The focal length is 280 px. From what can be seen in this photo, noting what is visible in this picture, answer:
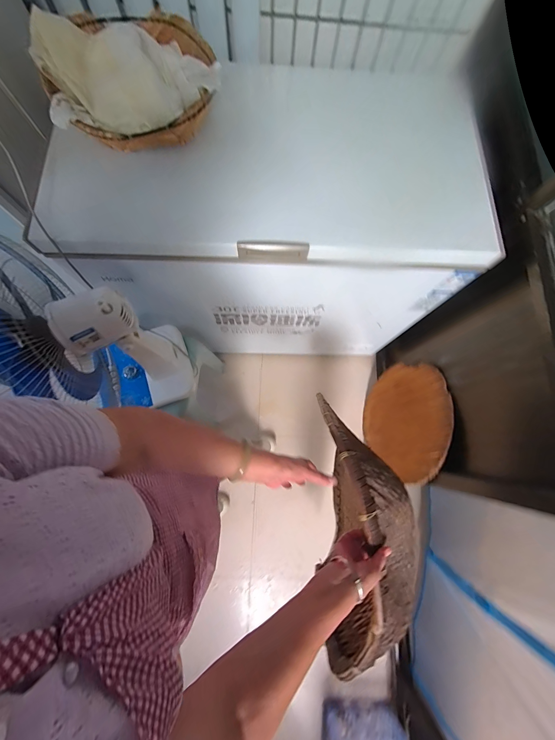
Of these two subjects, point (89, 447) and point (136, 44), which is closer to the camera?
point (89, 447)

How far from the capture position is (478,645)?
1.10 metres

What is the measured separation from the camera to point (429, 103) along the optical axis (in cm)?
91.0

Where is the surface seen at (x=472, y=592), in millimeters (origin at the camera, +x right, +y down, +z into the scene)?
(641, 729, 912)

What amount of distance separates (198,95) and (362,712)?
6.957ft

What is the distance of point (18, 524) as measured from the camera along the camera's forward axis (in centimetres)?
17.1

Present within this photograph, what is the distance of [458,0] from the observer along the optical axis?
0.77 metres

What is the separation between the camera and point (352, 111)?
0.91 meters

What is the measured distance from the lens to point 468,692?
41.58 inches

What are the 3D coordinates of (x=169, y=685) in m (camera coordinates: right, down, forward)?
(-0.083, 0.244, 0.214)

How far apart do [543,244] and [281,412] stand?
104.0 centimetres

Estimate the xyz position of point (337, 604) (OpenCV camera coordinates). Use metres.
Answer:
(0.089, 0.349, 0.413)

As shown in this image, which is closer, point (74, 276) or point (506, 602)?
point (74, 276)

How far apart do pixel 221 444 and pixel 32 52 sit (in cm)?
82.4

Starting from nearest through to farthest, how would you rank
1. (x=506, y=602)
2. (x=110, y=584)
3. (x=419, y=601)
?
(x=110, y=584)
(x=506, y=602)
(x=419, y=601)

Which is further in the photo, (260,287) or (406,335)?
(406,335)

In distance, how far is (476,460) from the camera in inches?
32.21

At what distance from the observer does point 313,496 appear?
1335 millimetres

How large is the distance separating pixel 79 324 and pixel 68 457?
341 mm

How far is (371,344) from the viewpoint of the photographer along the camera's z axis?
1248 millimetres

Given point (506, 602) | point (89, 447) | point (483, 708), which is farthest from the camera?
point (483, 708)

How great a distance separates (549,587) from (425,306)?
801 mm

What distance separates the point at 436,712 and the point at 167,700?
1519 millimetres
